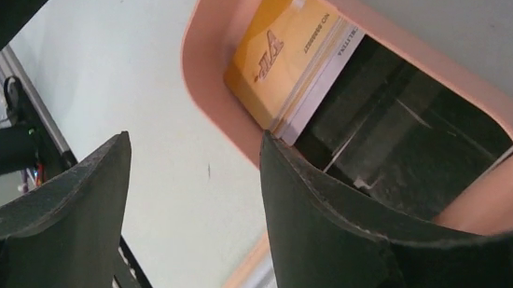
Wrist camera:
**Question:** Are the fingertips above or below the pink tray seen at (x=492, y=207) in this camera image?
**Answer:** above

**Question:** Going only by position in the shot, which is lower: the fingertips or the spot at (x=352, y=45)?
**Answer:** the fingertips

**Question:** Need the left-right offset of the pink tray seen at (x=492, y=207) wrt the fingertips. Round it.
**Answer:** right: 13 cm

